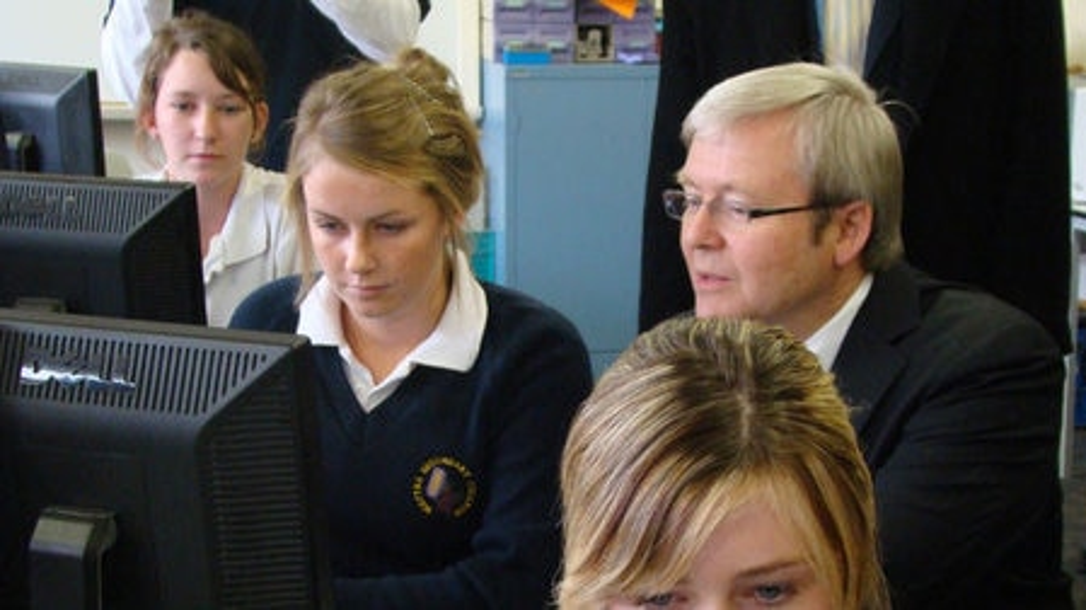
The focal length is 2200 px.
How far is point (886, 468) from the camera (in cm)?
179.3
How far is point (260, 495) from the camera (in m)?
1.430
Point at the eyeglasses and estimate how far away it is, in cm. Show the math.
Position in the image: (724, 209)
Opposite edges: (663, 204), (830, 206)
Size in pixels = sqrt((830 - 663)^2 + (206 - 204)^2) = 167 px
Real size: about 15.0 cm
Distance = focal length * real size / size in pixels = 2200 * 15.0 / 167 = 197.6 cm
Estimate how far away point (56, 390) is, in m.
1.452
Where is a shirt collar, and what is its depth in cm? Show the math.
Position in the image: (434, 347)
Opposite edges: (298, 318), (484, 323)
Size in pixels = sqrt((484 - 298)^2 + (323 - 318)^2) = 186 px
Real size: about 16.4 cm
Distance = focal length * real size / size in pixels = 2200 * 16.4 / 186 = 194.0 cm
